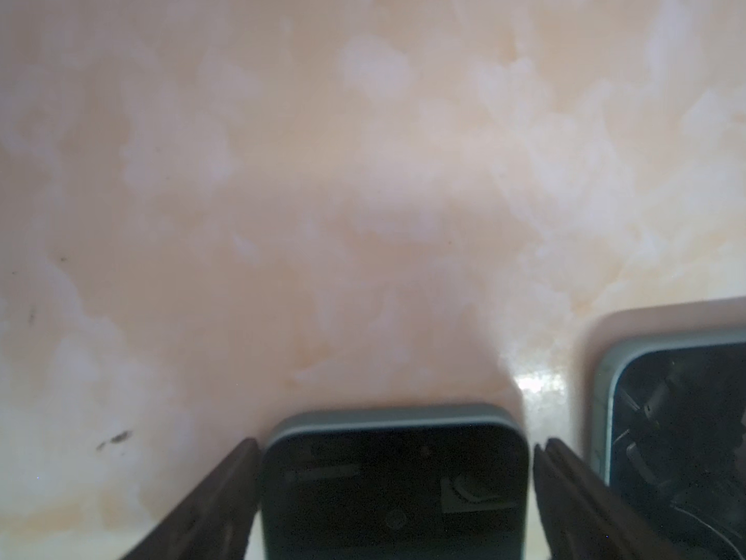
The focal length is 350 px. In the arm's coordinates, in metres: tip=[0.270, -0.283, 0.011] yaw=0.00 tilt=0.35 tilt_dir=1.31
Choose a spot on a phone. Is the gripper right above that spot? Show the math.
Phone: at (388, 487)
Where the gripper would land: (394, 461)
Error right in the image: about -0.002 m
Error up in the image: about -0.004 m
Image right, in the arm's axes = (cos(yaw), sin(yaw)) = (cos(0.00), sin(0.00)) = (1.000, 0.000)
Image up, in the arm's axes = (-sin(yaw), cos(yaw)) = (0.000, 1.000)
Move = error right * image right + error up * image up = -0.002 * (1.000, 0.000) + (-0.004) * (0.000, 1.000) = (-0.002, -0.004) m
Goal = tip + move = (0.270, -0.283) + (-0.002, -0.004) = (0.268, -0.287) m
Distance to move = sqrt((-0.002)^2 + (-0.004)^2) = 0.004 m
Lined up (within 0.02 m)? 0.004 < 0.02, so yes
